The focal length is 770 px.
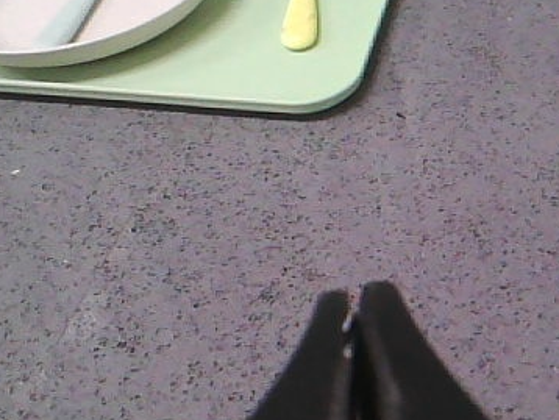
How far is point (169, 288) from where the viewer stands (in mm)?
360

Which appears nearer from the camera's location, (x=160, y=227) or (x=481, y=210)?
(x=481, y=210)

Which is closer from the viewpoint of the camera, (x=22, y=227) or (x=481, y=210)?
(x=481, y=210)

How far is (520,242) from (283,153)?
0.134 metres

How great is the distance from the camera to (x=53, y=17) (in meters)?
0.513

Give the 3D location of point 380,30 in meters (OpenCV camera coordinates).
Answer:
(0.063, -0.113, 0.475)

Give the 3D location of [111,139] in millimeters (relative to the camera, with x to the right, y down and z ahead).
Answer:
(-93, -40, 440)

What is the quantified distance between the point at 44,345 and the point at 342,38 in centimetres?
24.6

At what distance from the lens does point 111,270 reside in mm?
373

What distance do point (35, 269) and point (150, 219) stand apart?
0.186 ft

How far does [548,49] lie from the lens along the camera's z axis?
17.12 inches

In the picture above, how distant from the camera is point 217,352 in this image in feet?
1.088

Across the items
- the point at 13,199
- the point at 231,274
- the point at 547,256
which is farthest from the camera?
the point at 13,199

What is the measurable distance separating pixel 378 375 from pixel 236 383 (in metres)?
0.239

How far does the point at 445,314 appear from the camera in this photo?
325 millimetres

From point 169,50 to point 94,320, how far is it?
0.201 meters

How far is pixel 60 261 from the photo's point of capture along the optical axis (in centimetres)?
38.2

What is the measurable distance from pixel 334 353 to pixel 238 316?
0.252 m

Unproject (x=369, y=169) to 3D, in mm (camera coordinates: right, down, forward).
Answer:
(46, -21, 391)

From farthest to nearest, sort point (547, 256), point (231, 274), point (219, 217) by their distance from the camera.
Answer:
point (219, 217), point (231, 274), point (547, 256)

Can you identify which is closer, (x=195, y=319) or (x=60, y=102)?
(x=195, y=319)

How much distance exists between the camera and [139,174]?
417mm

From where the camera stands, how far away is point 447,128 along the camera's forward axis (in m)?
0.402
